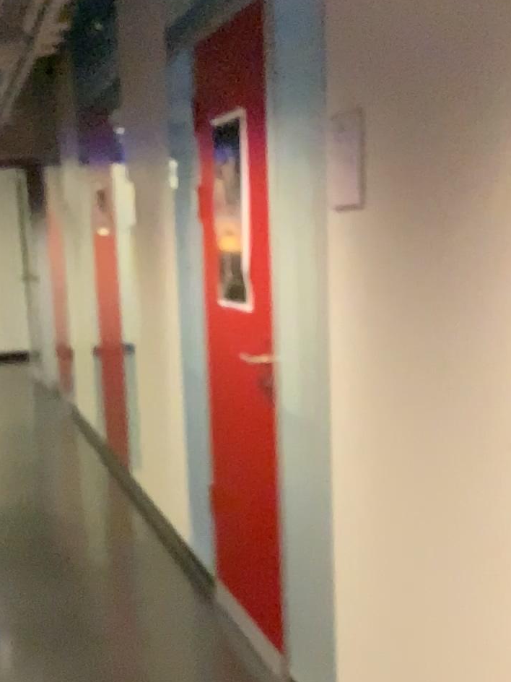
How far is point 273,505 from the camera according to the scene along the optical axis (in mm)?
3692

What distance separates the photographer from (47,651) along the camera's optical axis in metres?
4.05

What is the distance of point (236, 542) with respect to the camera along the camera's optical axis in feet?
13.1

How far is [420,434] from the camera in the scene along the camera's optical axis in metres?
2.49

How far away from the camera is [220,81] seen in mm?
4115

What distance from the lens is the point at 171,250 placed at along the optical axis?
4.65 meters

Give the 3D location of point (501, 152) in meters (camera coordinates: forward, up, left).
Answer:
(2.07, 0.32, -0.42)

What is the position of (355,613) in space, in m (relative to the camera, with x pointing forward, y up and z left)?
(2.94, -0.69, -0.25)

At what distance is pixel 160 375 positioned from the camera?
15.8ft

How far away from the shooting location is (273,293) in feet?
11.5

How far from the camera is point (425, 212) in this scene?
2.41 meters

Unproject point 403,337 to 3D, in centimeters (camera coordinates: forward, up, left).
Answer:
(256, 1, -32)
